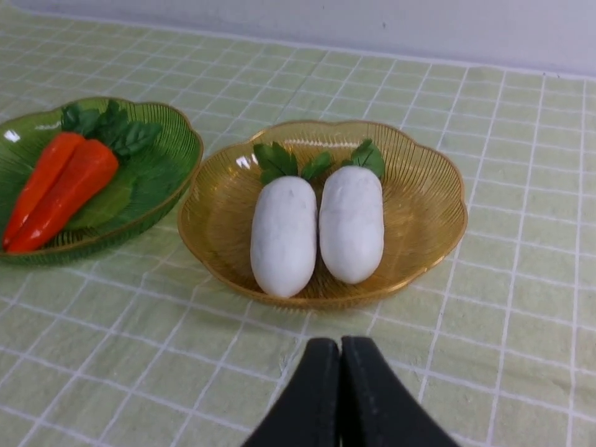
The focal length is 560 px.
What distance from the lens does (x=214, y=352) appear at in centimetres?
42.5

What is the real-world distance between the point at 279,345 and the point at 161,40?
2.005 feet

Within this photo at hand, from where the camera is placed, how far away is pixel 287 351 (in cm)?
42.0

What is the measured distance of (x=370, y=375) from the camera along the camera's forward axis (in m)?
0.10

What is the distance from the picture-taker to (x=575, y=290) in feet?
1.46

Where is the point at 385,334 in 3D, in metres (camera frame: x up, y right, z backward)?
(-0.084, 0.066, -0.420)

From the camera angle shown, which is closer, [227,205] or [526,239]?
[526,239]

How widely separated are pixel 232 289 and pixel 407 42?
0.49m

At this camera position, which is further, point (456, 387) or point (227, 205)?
point (227, 205)

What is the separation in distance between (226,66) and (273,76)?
0.07 m

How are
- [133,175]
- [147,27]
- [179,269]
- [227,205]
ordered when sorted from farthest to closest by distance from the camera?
[147,27]
[133,175]
[227,205]
[179,269]

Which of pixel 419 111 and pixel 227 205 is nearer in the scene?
pixel 227 205

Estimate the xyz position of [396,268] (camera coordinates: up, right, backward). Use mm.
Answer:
(-38, 83, -470)

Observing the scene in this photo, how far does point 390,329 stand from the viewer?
430 millimetres

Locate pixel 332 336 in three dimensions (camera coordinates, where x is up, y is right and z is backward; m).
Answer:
(-0.085, 0.026, -0.423)

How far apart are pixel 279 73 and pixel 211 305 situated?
0.41 metres

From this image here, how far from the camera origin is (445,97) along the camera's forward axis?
0.69 metres

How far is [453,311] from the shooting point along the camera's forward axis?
438 mm

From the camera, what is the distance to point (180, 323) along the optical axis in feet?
1.47

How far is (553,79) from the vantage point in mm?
708

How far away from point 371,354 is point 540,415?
1.041ft

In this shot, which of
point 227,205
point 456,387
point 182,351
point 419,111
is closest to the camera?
point 456,387

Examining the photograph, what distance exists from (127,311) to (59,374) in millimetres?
67
